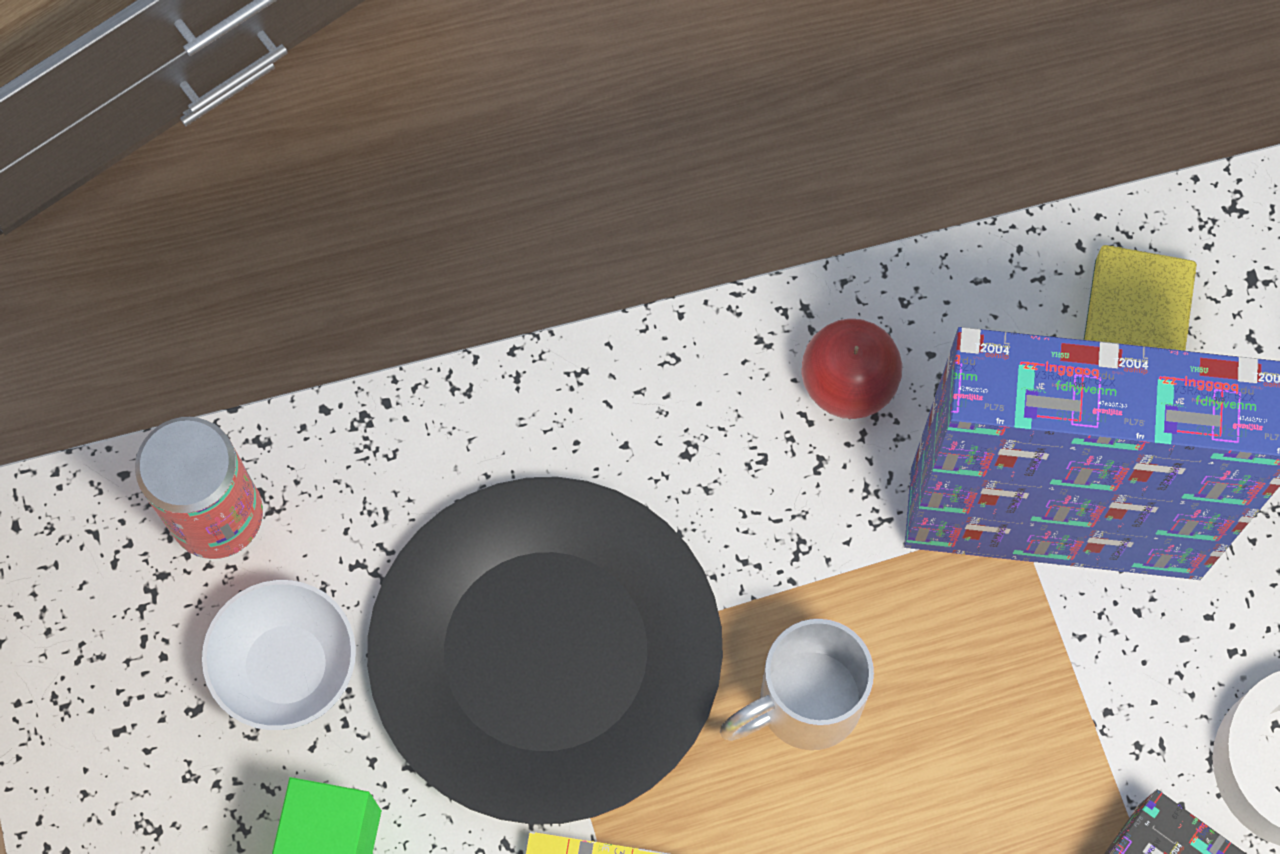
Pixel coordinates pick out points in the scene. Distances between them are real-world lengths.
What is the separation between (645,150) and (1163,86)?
1.917ft

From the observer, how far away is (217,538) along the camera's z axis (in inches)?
63.40

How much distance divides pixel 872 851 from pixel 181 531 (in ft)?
1.671

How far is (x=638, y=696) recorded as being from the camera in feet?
5.316

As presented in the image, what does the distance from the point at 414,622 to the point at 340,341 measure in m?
0.982

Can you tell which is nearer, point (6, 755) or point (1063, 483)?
point (1063, 483)

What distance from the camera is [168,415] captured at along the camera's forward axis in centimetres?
254.6

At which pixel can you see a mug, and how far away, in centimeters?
(809,686), 162.2 centimeters

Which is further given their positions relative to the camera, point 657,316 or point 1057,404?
point 657,316

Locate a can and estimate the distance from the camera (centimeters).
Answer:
(199, 487), 154.7 centimeters

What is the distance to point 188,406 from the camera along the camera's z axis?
8.365 feet

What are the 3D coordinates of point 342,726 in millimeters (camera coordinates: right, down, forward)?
(-203, 204, 1620)

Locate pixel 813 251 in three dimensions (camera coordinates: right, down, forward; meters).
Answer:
(0.190, -0.192, 2.601)

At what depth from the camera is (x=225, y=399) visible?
255.2cm

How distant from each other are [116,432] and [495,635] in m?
1.025

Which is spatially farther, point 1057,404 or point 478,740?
point 478,740

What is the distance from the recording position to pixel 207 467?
1.551 meters

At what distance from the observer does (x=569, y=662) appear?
1.629 m

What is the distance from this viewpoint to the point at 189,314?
2583 millimetres
